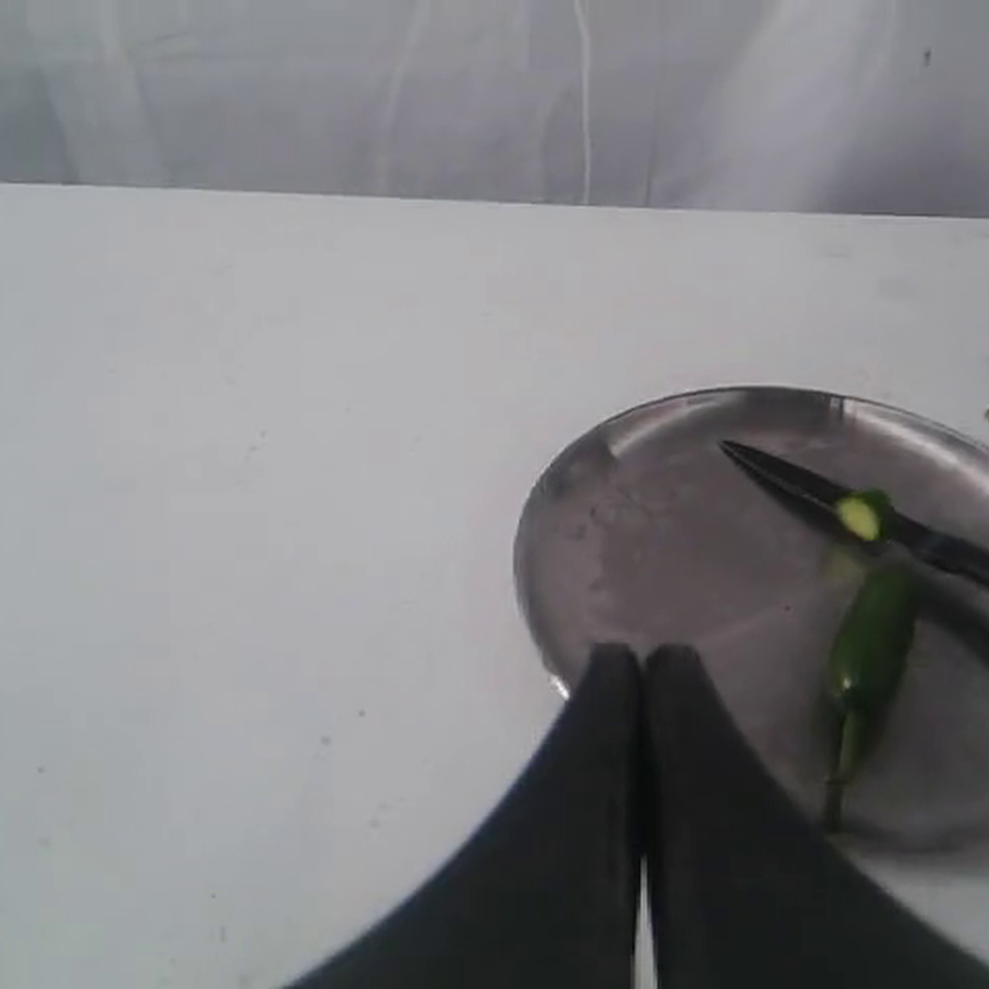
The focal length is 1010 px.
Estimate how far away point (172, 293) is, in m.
0.557
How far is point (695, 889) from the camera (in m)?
0.070
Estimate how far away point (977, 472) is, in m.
0.478
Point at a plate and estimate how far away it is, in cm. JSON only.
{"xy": [652, 544], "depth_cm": 42.5}
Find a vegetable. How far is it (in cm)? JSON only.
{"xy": [874, 637], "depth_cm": 38.2}
